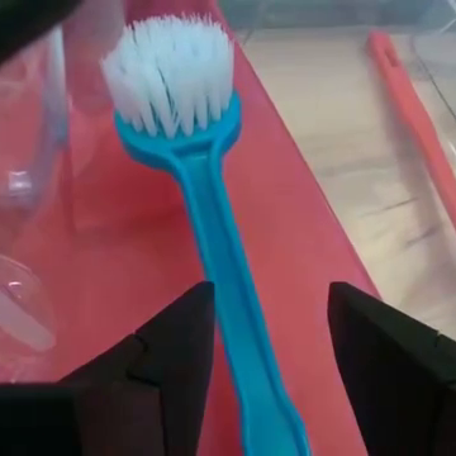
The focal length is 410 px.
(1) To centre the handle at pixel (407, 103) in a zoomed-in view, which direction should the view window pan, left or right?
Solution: right
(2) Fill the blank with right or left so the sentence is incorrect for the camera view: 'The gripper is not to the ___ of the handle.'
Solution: left
